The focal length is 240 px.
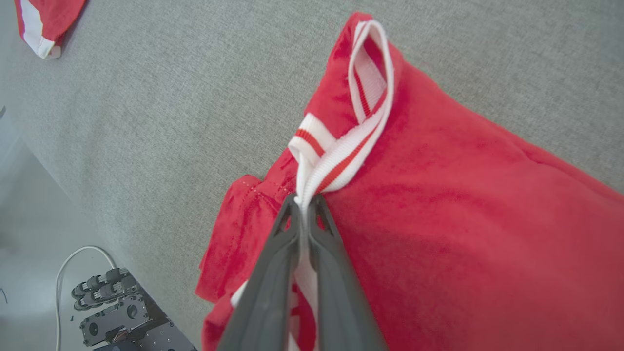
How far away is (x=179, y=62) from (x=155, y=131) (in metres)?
0.058

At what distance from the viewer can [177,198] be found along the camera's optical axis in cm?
18.1

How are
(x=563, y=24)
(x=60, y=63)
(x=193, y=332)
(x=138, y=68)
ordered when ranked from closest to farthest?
(x=563, y=24)
(x=193, y=332)
(x=138, y=68)
(x=60, y=63)

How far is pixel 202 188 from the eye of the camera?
173 millimetres

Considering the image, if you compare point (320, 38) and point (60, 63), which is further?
point (60, 63)

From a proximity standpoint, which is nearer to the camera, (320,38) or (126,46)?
(320,38)

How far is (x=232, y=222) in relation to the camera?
5.89 inches

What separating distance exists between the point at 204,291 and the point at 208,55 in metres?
0.170

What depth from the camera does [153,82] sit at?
19.3cm

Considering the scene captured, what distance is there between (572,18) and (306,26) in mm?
149

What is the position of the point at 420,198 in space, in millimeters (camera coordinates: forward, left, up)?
(119, -54, -2)

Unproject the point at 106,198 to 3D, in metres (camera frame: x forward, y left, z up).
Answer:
(0.207, 0.184, -0.004)

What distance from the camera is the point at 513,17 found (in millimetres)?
124

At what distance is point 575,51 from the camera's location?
0.114m

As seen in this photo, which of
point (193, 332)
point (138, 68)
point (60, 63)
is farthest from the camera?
point (60, 63)

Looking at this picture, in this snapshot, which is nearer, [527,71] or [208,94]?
[527,71]

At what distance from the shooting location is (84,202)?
215 mm

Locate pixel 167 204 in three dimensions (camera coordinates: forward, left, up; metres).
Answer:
(0.184, 0.113, -0.008)

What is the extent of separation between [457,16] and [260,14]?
128 millimetres

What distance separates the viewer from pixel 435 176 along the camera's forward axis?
11.8cm

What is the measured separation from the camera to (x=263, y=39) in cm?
16.4

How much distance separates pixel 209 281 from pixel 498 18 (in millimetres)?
230
